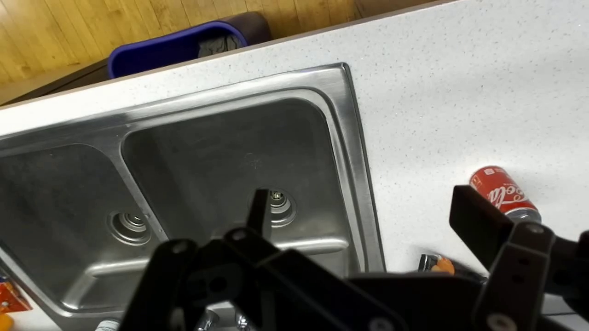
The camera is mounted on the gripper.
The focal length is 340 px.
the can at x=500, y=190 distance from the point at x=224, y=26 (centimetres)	67.0
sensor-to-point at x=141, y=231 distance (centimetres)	87.8
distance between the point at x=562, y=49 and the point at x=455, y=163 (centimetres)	19.4
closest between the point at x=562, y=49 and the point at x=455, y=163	point at x=562, y=49
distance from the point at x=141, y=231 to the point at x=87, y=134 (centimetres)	39.8
